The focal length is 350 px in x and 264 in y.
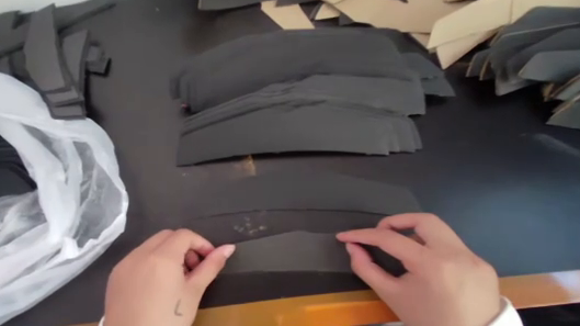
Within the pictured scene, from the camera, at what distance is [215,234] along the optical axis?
306 millimetres

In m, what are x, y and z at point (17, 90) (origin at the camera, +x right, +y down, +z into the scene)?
(-0.296, -0.107, 0.339)

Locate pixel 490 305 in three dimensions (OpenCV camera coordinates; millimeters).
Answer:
(127, 124, 252)

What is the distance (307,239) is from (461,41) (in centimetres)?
31.6

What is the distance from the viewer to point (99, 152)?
30.9cm

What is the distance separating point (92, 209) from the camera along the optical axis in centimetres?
30.8

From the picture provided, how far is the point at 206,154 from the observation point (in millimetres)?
343

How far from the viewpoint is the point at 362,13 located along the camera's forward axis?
1.532ft

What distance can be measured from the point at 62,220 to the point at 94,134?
0.389 ft

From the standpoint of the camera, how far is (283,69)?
0.351 metres

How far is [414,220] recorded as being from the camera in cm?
28.5

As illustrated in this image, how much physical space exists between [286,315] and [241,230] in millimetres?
99

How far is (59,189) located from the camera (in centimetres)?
28.5

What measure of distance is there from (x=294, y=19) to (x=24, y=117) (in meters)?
0.355

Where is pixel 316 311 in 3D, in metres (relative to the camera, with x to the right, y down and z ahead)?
(0.021, 0.157, 0.277)

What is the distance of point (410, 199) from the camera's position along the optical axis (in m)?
0.336
